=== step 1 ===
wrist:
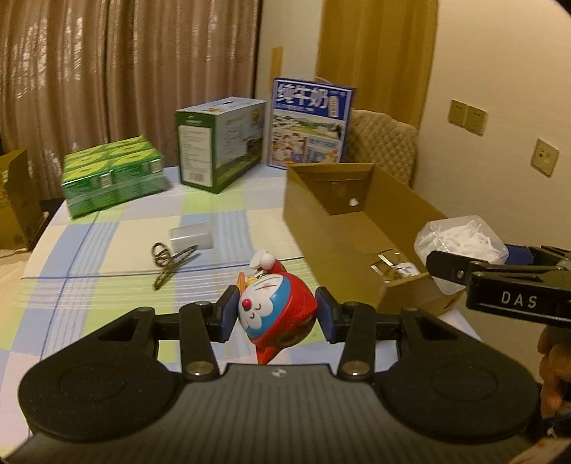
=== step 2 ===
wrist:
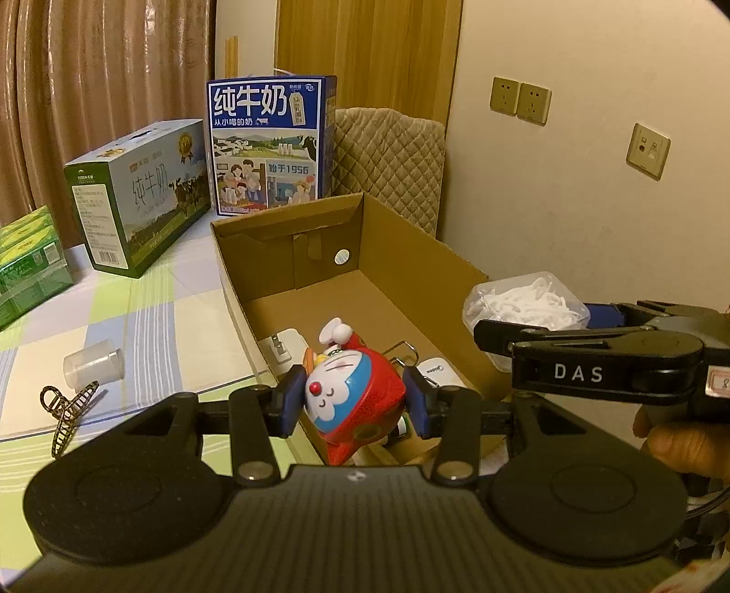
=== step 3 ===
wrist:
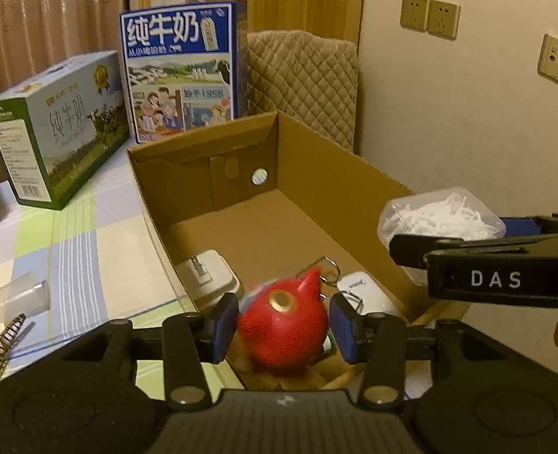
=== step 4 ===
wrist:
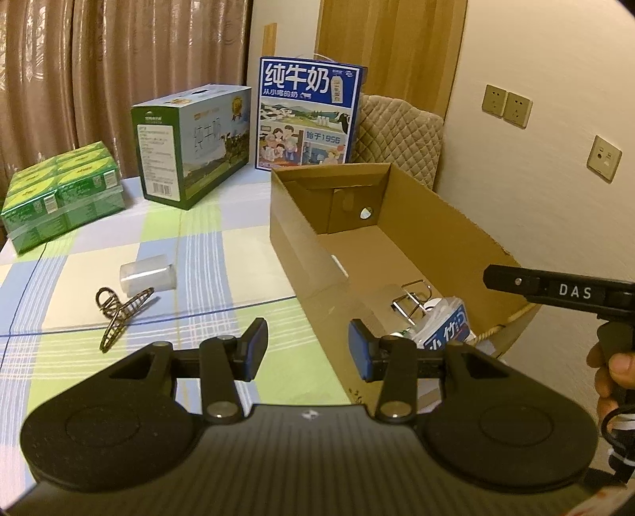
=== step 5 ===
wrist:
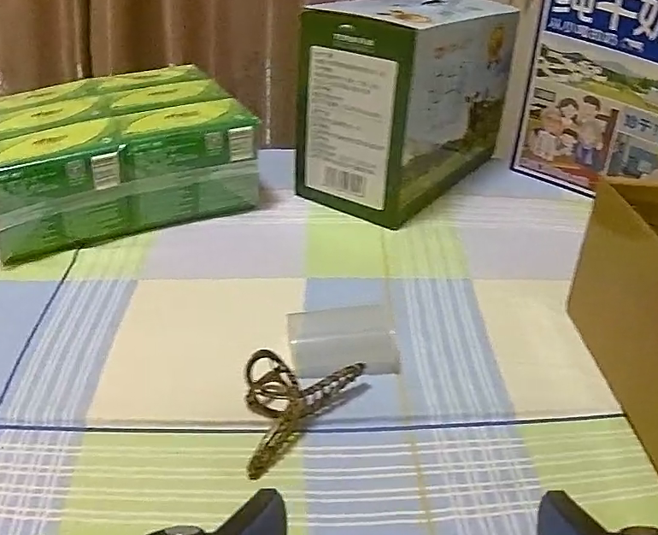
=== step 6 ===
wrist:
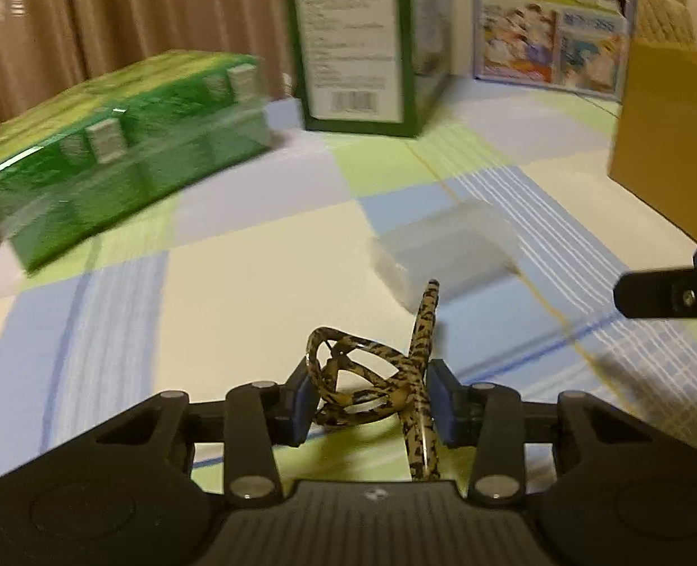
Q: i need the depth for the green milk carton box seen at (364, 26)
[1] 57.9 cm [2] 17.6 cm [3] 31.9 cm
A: 3
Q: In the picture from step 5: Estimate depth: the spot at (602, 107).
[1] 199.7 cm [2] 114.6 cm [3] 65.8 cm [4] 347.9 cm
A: 3
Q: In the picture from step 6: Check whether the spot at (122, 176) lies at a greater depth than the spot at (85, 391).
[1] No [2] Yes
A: 2
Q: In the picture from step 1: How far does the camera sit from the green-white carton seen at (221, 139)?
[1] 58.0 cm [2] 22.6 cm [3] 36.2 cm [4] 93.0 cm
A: 1
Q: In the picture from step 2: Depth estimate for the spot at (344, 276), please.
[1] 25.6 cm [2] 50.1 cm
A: 2
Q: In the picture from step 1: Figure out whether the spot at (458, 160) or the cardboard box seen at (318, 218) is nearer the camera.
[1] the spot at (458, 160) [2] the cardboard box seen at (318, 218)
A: 2
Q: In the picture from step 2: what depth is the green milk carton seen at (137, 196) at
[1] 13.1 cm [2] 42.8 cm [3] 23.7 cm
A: 2
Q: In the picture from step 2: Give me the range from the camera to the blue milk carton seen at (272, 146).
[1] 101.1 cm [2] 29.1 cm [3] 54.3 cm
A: 3
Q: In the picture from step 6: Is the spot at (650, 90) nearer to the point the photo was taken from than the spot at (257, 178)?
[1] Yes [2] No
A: 1
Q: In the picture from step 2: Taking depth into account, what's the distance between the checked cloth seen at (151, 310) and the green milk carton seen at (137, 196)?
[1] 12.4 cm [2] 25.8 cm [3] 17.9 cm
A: 3
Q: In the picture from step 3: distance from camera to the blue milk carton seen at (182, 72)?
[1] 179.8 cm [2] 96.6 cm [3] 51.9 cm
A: 3
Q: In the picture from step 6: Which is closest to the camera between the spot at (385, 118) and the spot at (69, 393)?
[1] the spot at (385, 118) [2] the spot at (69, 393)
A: 2
